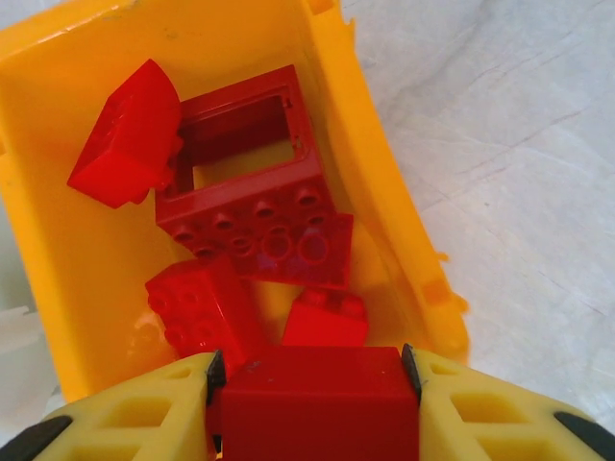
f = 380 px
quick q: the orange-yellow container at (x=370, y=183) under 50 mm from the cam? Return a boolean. false
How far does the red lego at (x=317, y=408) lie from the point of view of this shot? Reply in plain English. The range from the camera to the red lego at (x=317, y=408) is 67 mm.
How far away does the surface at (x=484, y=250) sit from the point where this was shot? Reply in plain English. Relative to the camera, the surface at (x=484, y=250) sits at a depth of 175 mm.
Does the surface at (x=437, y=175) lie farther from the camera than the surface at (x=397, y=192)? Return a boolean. true
